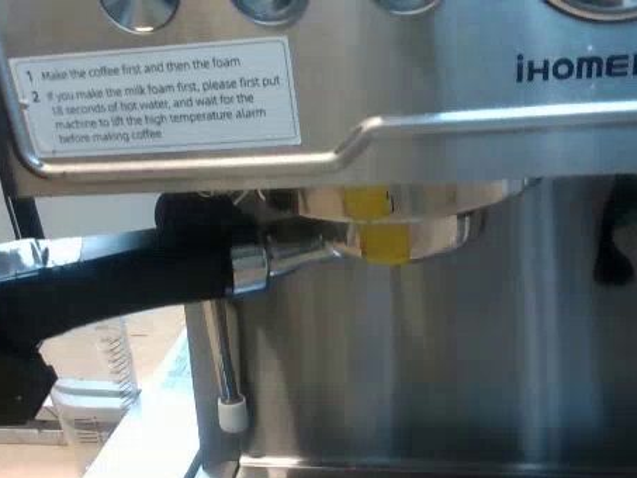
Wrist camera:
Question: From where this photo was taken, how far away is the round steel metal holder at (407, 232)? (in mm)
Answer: Approx. 262 millimeters

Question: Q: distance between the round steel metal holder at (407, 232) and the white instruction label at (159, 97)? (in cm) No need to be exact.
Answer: Approx. 9 centimeters

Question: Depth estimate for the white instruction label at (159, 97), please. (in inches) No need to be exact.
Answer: Approx. 8 inches

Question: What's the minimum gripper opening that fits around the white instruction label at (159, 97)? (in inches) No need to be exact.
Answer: Approx. 1 inch

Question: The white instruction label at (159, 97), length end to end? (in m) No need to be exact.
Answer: Approx. 0.07 meters

